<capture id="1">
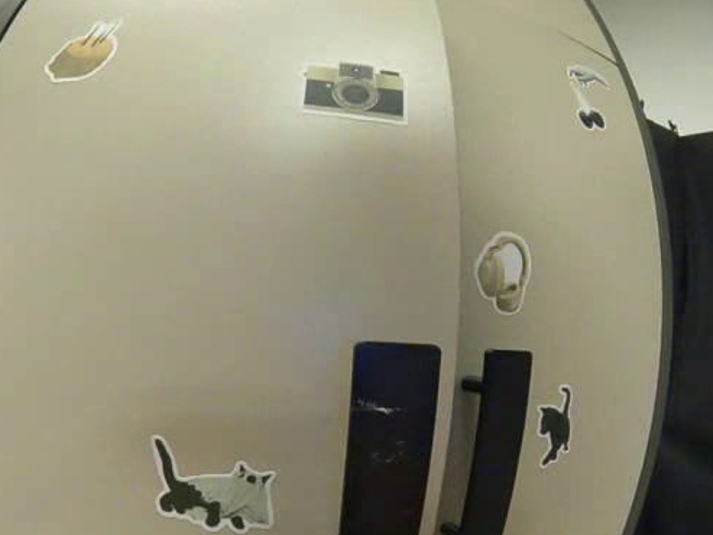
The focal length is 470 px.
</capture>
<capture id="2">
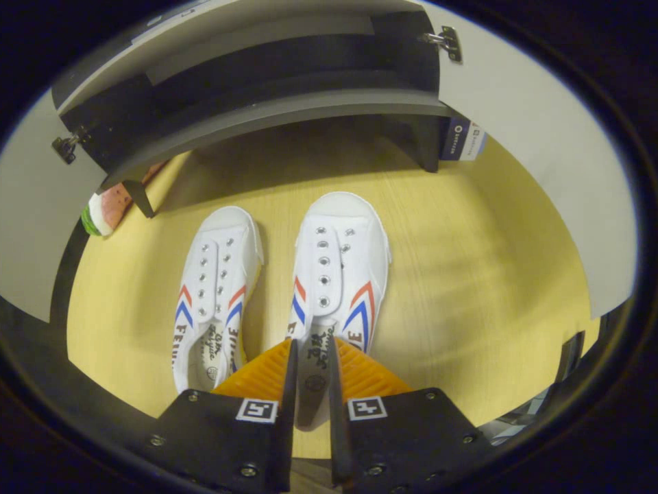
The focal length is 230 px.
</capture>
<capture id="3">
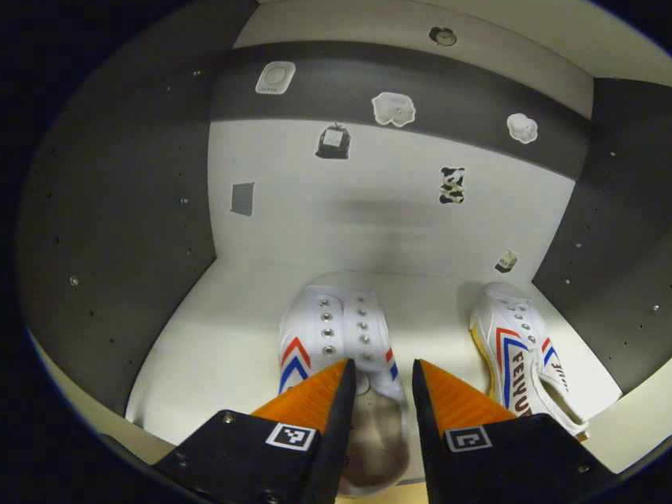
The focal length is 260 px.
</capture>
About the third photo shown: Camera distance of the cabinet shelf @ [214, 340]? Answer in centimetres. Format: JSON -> {"answer_cm": 21.0}
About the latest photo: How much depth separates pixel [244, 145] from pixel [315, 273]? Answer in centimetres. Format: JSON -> {"answer_cm": 7.6}
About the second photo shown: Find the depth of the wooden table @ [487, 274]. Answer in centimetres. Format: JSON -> {"answer_cm": 19.5}
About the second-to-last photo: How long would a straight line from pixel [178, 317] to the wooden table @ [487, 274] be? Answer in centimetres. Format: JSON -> {"answer_cm": 31.9}
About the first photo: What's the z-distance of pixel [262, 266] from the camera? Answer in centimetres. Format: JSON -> {"answer_cm": 15.6}
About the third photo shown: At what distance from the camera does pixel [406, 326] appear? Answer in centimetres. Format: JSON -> {"answer_cm": 24.8}
